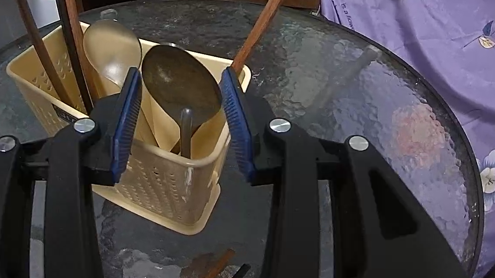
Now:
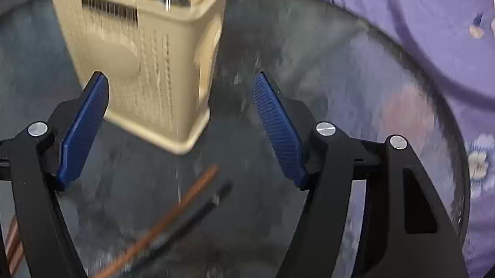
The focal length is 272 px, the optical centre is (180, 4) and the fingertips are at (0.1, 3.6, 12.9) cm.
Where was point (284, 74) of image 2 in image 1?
[294, 110]
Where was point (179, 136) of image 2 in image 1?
[189, 225]
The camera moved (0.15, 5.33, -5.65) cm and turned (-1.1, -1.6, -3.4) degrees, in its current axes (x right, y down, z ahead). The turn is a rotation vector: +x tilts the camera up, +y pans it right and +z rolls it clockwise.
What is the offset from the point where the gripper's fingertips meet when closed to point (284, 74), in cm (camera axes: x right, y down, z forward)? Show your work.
Same point in image 1: (294, 110)
Lens distortion: too large to triangulate
Depth by eye ≈ 32.6 cm
Right of the camera ≈ 13.5 cm
Down from the camera ≈ 9.2 cm
From the fingertips = (right, down, depth) - fingertips = (13.5, 9.2, 32.6) - (0.1, 3.6, 12.9) = (13.4, 5.6, 19.7) cm
Between the fingers? no
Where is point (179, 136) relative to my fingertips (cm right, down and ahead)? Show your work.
Same point in image 1: (189, 225)
Lens distortion: too large to triangulate
Depth by eye ≈ 22.3 cm
Right of the camera ≈ 0.0 cm
Down from the camera ≈ 11.9 cm
From the fingertips = (right, down, depth) - fingertips = (0.0, 11.9, 22.3) - (0.1, 3.6, 12.9) = (-0.1, 8.3, 9.4) cm
Between the fingers? no
